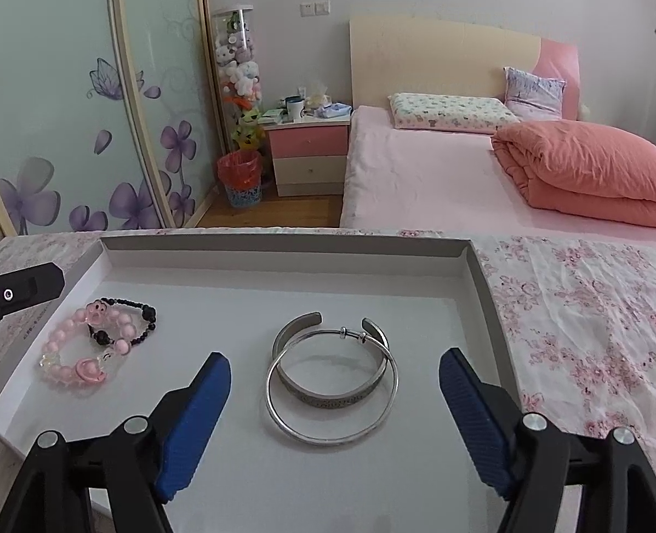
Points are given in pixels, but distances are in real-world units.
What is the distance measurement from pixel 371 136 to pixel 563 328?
1.399 metres

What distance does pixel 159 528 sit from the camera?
1.64 inches

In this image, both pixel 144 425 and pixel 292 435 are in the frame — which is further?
pixel 292 435

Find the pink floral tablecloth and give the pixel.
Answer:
(610, 316)

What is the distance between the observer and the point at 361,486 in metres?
0.135

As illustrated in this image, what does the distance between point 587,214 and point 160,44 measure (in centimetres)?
195.3

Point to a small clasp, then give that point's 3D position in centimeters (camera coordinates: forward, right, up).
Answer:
[344,333], at (19.5, 1.0, -3.9)

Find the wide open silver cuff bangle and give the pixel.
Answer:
(330, 366)

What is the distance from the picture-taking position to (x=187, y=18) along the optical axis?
4.680 feet

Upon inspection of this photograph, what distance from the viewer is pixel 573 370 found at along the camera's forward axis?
0.167m

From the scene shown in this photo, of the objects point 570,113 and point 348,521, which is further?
point 570,113

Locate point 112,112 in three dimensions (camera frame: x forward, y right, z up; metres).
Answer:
(1.075, -0.887, 0.630)

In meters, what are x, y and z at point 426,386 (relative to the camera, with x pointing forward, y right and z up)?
(0.175, 0.054, -0.067)

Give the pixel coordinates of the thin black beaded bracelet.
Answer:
(134, 319)

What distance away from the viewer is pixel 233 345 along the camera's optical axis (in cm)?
20.8

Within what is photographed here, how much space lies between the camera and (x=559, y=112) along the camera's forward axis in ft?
5.038

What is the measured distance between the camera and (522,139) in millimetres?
962

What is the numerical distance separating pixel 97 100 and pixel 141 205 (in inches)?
21.16

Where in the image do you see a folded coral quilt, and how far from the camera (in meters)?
(588, 168), 0.756 meters

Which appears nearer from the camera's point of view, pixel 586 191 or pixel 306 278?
pixel 306 278

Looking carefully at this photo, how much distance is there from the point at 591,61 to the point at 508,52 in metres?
0.704

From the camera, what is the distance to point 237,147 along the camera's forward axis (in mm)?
1934
